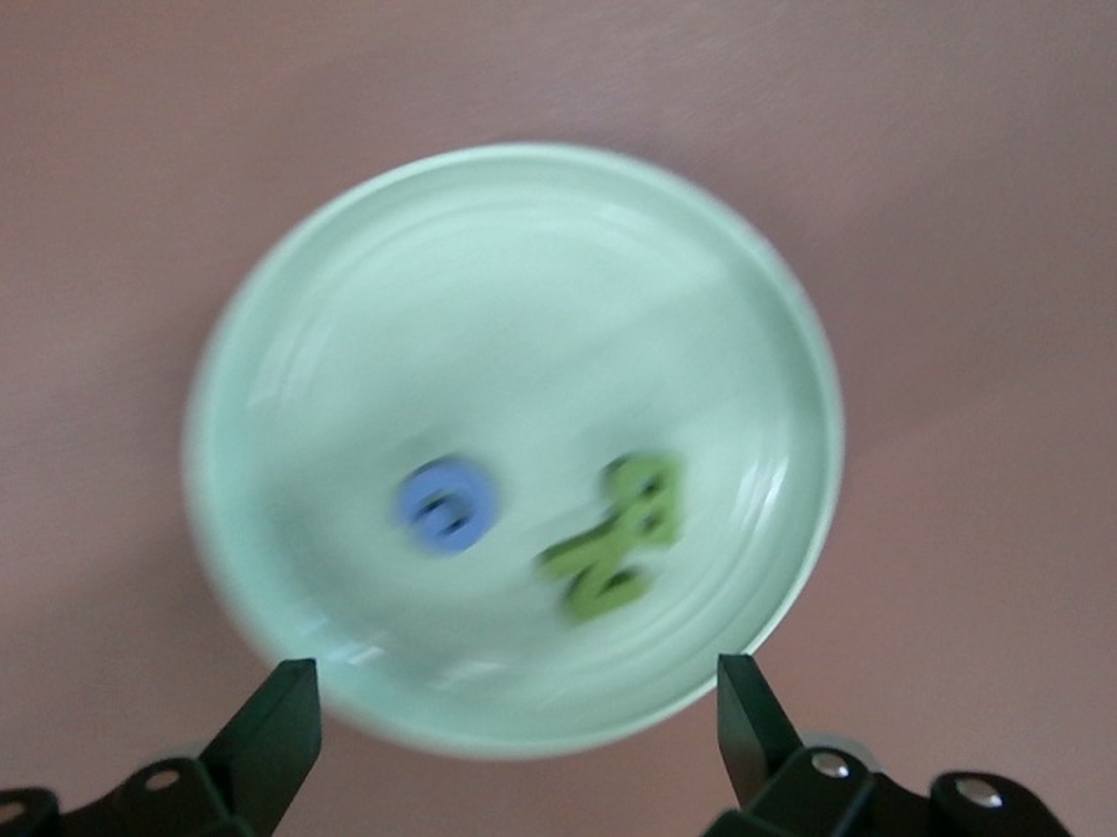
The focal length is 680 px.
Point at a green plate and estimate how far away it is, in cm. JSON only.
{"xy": [505, 297], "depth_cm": 21.5}
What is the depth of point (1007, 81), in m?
0.214
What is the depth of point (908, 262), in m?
0.227
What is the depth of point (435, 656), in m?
0.242
